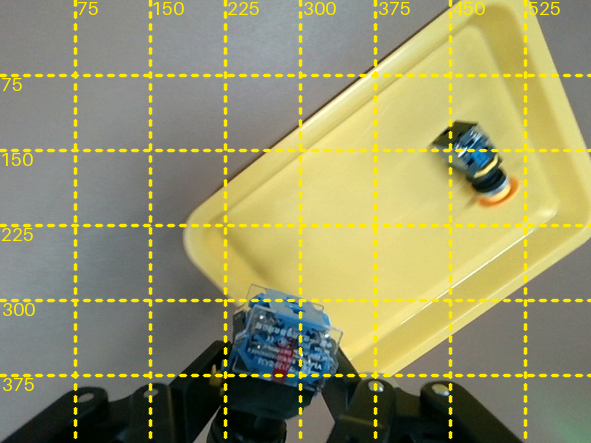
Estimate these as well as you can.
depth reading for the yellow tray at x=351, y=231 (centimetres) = 34.0
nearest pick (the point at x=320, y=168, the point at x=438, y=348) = point at x=320, y=168
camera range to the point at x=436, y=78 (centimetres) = 30.3
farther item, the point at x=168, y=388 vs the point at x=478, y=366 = point at x=478, y=366
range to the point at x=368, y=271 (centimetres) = 35.9
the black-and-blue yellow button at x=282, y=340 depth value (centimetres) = 12.3
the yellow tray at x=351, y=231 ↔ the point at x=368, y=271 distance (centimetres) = 5.0
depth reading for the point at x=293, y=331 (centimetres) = 12.4
